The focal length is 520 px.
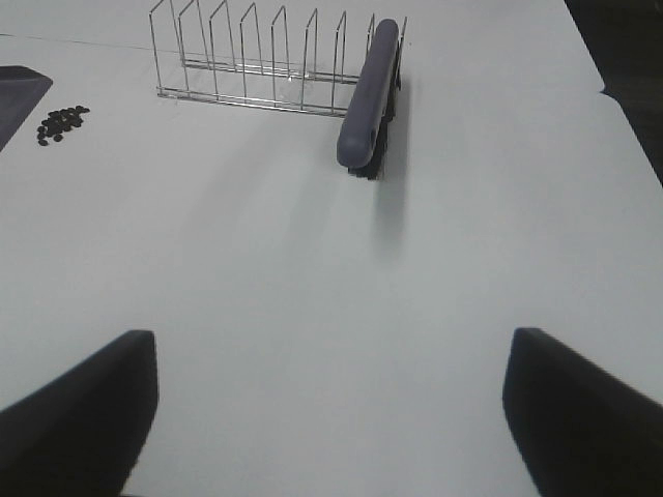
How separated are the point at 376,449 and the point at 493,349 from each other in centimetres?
12.9

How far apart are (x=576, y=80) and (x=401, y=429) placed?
0.599m

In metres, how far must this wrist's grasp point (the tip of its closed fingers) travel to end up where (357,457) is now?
0.264

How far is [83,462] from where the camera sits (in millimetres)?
76

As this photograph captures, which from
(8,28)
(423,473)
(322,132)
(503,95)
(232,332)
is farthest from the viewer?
(8,28)

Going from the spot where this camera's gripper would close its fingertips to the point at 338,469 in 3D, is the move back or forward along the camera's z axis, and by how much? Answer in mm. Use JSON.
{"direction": "forward", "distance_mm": 227}

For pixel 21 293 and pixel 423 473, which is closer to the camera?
pixel 423 473

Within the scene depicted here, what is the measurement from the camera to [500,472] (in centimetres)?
35.1

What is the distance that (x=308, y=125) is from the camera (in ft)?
2.104

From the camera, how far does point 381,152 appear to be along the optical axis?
60.5 centimetres

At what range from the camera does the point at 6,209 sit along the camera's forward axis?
0.510 metres

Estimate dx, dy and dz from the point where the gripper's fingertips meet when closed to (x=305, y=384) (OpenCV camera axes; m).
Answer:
(-0.020, 0.085, 0.270)

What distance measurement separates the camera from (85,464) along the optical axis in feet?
0.250

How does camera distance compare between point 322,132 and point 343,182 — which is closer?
point 343,182

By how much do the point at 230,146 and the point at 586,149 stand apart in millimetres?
424

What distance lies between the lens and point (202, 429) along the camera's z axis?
0.363 metres

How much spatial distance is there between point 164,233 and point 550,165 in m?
0.433

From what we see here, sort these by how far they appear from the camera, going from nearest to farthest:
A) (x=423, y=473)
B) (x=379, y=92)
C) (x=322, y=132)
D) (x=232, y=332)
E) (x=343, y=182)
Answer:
1. (x=423, y=473)
2. (x=232, y=332)
3. (x=379, y=92)
4. (x=343, y=182)
5. (x=322, y=132)

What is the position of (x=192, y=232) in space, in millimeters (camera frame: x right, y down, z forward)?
(-135, 2, 500)

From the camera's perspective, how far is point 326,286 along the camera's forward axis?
1.511 ft

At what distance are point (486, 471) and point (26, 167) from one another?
528mm

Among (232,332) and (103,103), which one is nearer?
(232,332)

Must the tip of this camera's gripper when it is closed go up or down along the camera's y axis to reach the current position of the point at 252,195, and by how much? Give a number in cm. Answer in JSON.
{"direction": "up", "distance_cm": 6.9}

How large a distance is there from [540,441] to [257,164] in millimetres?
512

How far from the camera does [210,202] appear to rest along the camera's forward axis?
1.749 feet

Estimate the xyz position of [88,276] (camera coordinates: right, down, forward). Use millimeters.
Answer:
(-212, 40, 455)

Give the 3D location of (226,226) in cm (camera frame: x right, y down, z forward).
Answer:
(-10.3, -0.4, 50.8)
